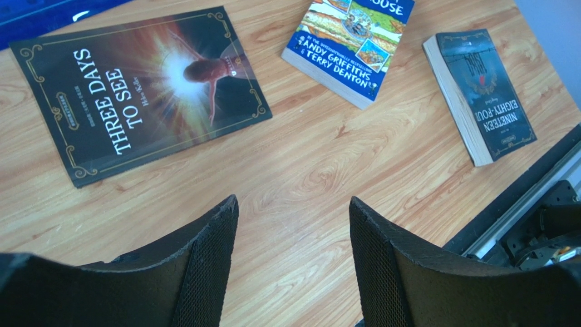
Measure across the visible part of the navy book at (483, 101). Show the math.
Actual size ≈ 20.8 cm
Edges: (452, 32), (507, 154)
Size in pixels = √((507 − 452)² + (154 − 32)²) = 134 px
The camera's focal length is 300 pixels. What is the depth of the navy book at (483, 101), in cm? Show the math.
Distance = focal length × actual size ÷ size in pixels = 300 × 20.8 ÷ 134 = 46.6 cm
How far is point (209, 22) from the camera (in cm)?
33.9
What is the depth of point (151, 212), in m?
0.29
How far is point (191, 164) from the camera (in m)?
0.31
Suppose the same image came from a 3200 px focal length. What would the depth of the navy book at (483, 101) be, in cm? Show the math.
Distance = focal length × actual size ÷ size in pixels = 3200 × 20.8 ÷ 134 = 496.7 cm
